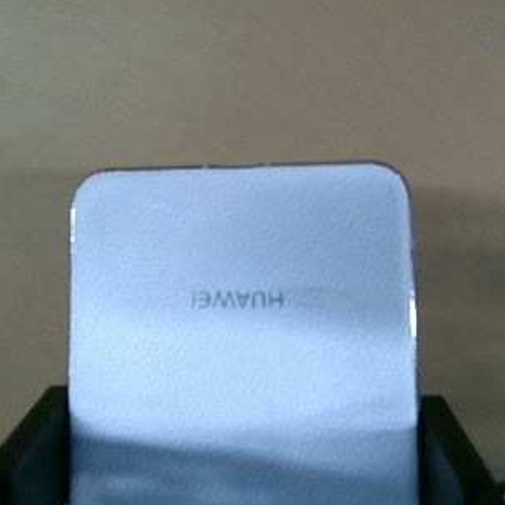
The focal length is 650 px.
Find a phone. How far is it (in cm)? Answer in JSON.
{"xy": [246, 385], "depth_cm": 13.2}
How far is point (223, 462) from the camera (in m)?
0.130
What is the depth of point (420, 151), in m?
0.203
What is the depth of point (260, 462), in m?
0.130
